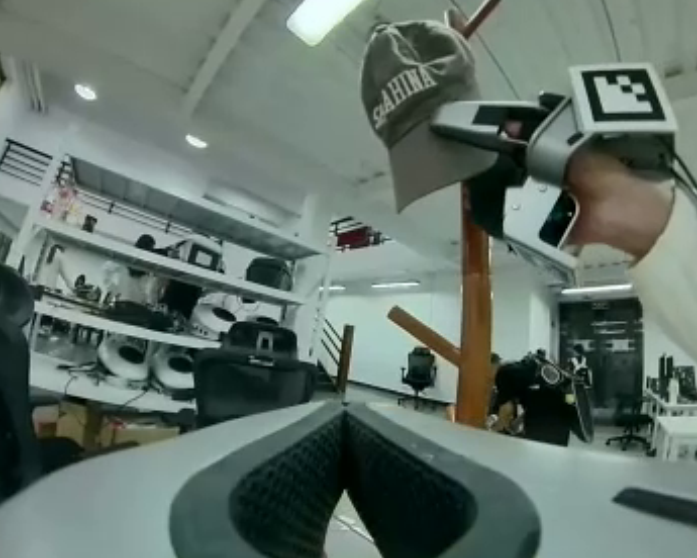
1. Depth to pixel x=401, y=110, please. Round it.
10 inches
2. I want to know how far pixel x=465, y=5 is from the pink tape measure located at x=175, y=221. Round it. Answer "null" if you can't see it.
null
